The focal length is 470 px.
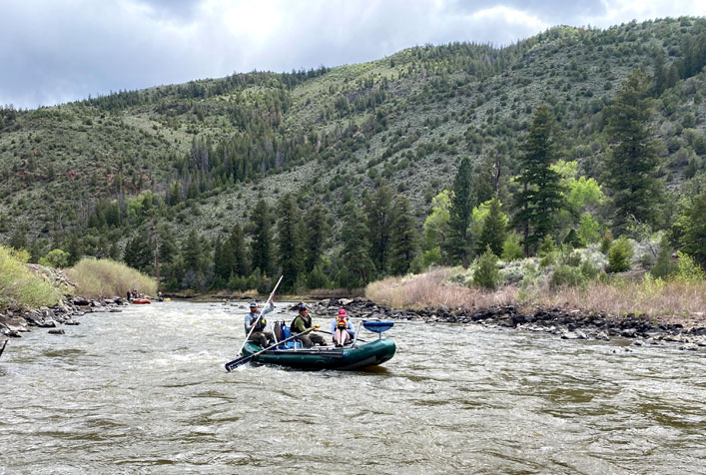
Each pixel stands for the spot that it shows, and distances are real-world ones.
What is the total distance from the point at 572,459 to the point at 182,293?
233 ft

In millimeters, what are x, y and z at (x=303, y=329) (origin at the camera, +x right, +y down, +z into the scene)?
(-1748, 3234, 16609)

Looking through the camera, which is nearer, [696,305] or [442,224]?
[696,305]

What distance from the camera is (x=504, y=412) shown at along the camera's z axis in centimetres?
953

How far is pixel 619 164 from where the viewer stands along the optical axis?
39.5 meters

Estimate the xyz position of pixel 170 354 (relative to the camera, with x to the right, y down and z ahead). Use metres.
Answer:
(-6.46, 4.15, 16.78)

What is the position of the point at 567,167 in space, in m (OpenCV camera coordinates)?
(23.90, -7.84, 52.81)

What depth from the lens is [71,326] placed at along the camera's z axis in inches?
973

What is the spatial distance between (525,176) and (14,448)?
41.9m

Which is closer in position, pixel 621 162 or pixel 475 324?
pixel 475 324

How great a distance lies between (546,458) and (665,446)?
212 cm

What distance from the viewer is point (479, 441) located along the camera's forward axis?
25.9 ft

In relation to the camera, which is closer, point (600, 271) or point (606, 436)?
point (606, 436)

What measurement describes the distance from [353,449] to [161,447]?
305 cm

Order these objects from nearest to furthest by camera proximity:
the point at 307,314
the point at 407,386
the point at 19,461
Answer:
the point at 19,461 → the point at 407,386 → the point at 307,314

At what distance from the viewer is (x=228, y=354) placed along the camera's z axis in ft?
56.6

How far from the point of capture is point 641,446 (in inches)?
298

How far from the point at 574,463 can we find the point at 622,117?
40.0 meters

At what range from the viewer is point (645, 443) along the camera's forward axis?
7707mm

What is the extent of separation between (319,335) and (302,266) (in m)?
51.7

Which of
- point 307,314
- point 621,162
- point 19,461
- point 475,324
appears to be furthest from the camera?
point 621,162

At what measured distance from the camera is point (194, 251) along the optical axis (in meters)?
74.4

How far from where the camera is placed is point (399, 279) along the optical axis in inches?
1816
